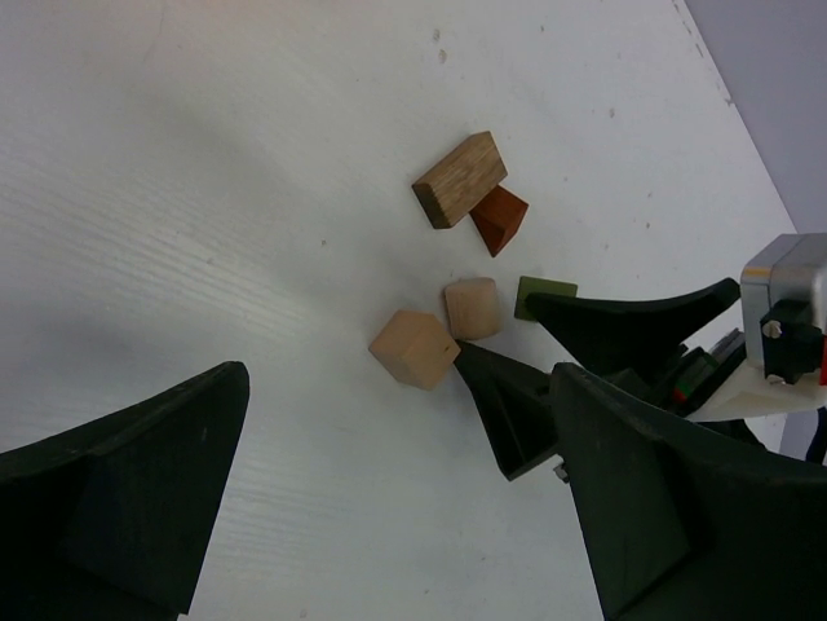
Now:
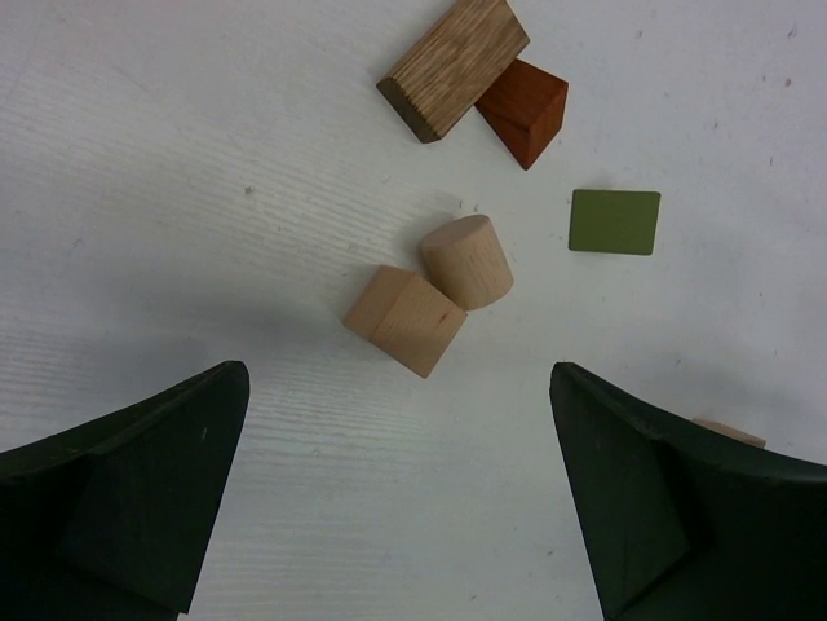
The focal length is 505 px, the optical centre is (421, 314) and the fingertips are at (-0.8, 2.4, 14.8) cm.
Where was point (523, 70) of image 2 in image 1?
[501, 192]
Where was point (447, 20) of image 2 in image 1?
[463, 153]
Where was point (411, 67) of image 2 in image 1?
[440, 179]
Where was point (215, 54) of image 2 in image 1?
[319, 149]
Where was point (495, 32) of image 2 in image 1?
[489, 166]
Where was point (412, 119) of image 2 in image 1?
[432, 212]
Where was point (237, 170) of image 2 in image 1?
[318, 227]
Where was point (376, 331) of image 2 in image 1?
[404, 353]
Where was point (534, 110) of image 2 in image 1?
[507, 218]
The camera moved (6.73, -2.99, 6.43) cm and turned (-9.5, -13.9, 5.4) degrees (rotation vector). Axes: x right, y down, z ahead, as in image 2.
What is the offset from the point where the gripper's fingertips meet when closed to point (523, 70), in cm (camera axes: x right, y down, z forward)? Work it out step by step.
Same point in image 1: (501, 192)
Lens distortion: small
With the camera's turn undone = (501, 192) rotated by (9.5, 13.9, -5.4) degrees = (625, 71)
Disparity in x = 625 − 523 = 102 px
Pixels from centre = 625 − 421 = 204 px
Depth = (focal length × move right − pixels from centre × move ahead) / disparity = (505 × 6.73 − 204 × 6.43) / 102 = (3398.65 − 1311.72) / 102 = 2086.93 / 102 = 20.5 cm
Right of the camera = (x − centre x) × depth / focal length = (523 − 421) × 20.5 / 505 = 4.1 cm
Down from the camera = (y − centre y) × depth / focal length = (70 − 314) × 20.5 / 505 = -9.9 cm
Offset = (right, down, depth) − fingertips = (4.1, -9.9, 20.5) − (-0.8, 2.4, 14.8) = (4.9, -12.3, 5.7) cm
Between the fingers? no
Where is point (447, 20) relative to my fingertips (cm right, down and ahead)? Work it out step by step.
Same point in image 1: (463, 153)
Lens distortion: small
With the camera's turn undone = (463, 153) rotated by (9.5, 13.9, -5.4) degrees = (578, 33)
Disparity in x = 578 − 447 = 131 px
Pixels from centre = 578 − 421 = 157 px
Depth = (focal length × move right − pixels from centre × move ahead) / disparity = (505 × 6.73 − 157 × 6.43) / 131 = (3398.65 − 1009.51) / 131 = 2389.14 / 131 = 18.2 cm
Right of the camera = (x − centre x) × depth / focal length = (447 − 421) × 18.2 / 505 = 0.9 cm
Down from the camera = (y − centre y) × depth / focal length = (20 − 314) × 18.2 / 505 = -10.6 cm
Offset = (right, down, depth) − fingertips = (0.9, -10.6, 18.2) − (-0.8, 2.4, 14.8) = (1.7, -13.0, 3.4) cm
Between the fingers? no
